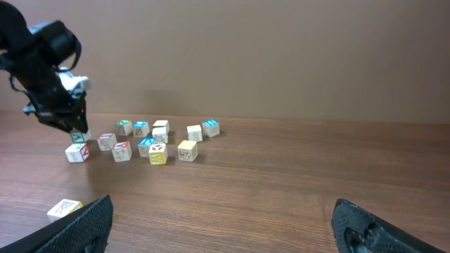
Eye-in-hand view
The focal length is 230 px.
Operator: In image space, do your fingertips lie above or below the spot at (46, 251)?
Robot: The fingertips appear above the spot at (46, 251) in the 2D image.
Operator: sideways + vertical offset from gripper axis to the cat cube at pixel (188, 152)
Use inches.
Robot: To center the cat cube at pixel (188, 152) on the tool axis, the gripper moves 2.8 inches left and 6.4 inches down.
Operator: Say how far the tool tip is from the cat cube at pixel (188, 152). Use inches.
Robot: Around 14.2 inches to the cat cube at pixel (188, 152).
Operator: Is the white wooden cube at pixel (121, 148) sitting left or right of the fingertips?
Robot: Going by the photo, left.
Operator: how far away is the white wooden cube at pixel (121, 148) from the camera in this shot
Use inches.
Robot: 18.1 inches, roughly.
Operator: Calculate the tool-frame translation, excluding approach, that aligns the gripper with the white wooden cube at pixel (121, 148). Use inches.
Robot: The alignment correction needed for the white wooden cube at pixel (121, 148) in the gripper frame is 8.2 inches left and 6.4 inches down.
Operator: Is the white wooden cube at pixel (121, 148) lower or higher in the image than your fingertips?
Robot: The white wooden cube at pixel (121, 148) is higher in the image.
